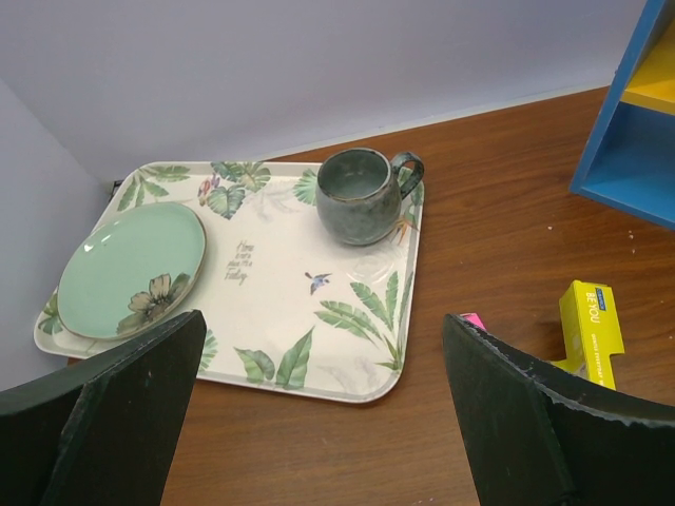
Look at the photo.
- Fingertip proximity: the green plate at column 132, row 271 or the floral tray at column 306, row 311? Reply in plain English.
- Closer one's the floral tray.
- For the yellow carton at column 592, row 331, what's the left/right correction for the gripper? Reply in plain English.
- 20.6cm to the right, more or less.
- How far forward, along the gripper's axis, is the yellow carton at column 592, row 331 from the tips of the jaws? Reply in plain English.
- That'd be 9.0cm.
